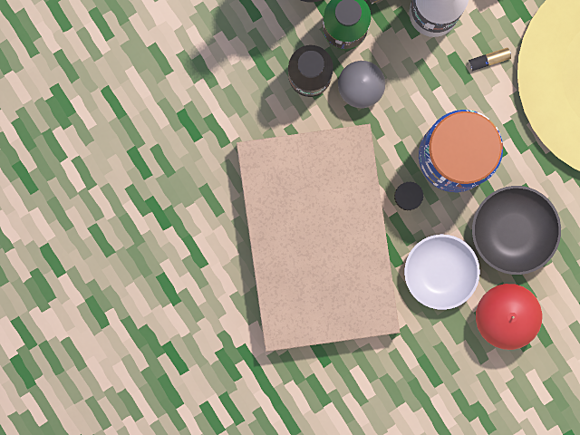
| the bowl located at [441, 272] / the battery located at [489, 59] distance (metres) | 0.26 |
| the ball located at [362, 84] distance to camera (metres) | 2.24 |
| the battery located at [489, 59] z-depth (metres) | 2.28 |
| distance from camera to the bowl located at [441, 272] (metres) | 2.28 |
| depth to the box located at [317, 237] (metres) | 2.25 |
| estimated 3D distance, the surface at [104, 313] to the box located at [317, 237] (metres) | 0.27 |
